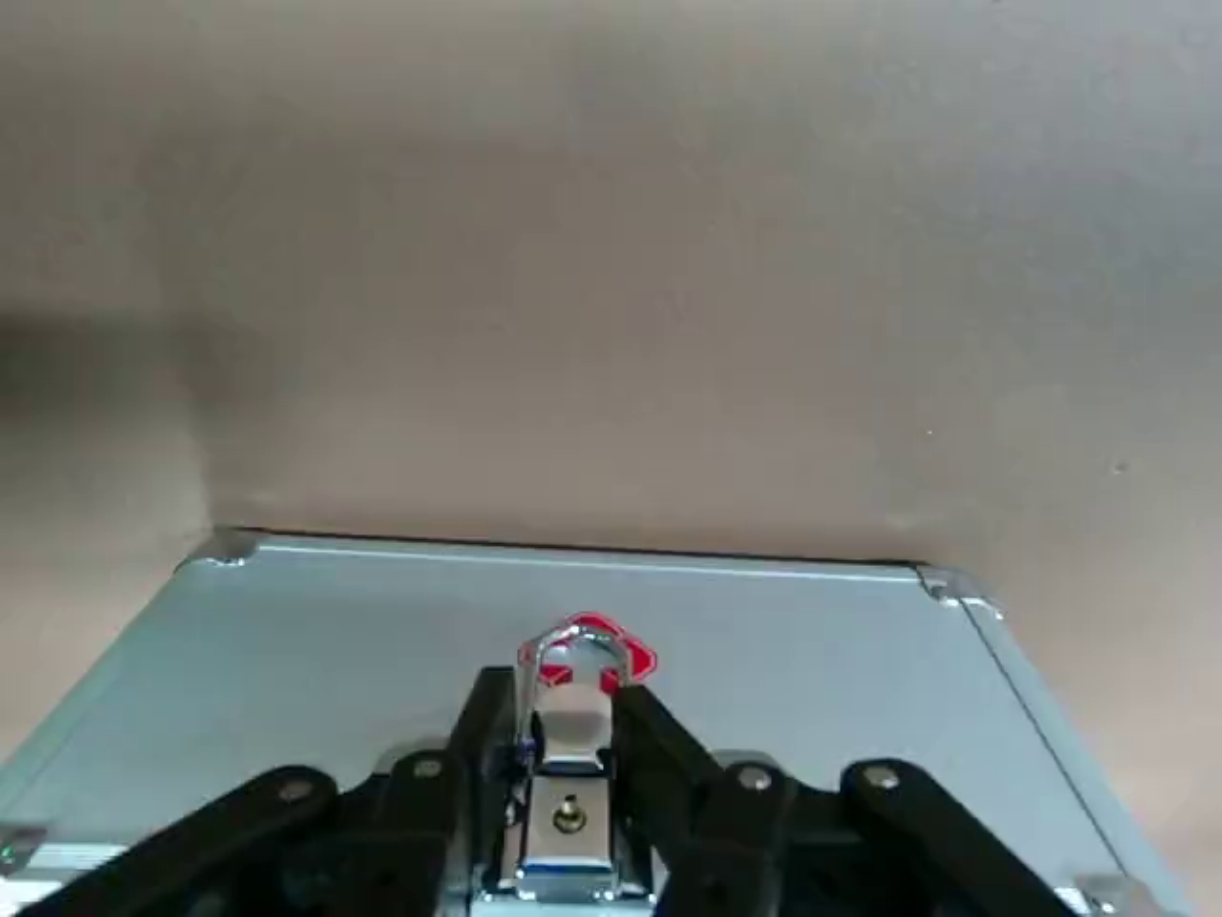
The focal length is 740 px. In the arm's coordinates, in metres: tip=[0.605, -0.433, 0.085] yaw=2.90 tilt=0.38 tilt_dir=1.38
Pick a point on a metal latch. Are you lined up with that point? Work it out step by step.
Metal latch: at (569, 812)
Where the gripper would land: (575, 709)
Error right in the picture ≈ 0.000 m
Error up in the picture ≈ -0.003 m
Picture right, in the arm's axes = (cos(yaw), sin(yaw)) = (cos(2.90), sin(2.90)) = (-0.971, 0.239)
Picture up, in the arm's axes = (-sin(yaw), cos(yaw)) = (-0.239, -0.971)
Move = error right × picture right + error up × picture up = 0.000 × (-0.971, 0.239) + (-0.003) × (-0.239, -0.971) = (0.001, 0.003) m
Target = tip + move = (0.605, -0.433) + (0.001, 0.003) = (0.606, -0.430) m
Distance to move = √(0.001² + 0.003²) = 0.003 m
Lined up (within 0.02 m)? 0.003 < 0.02, so yes
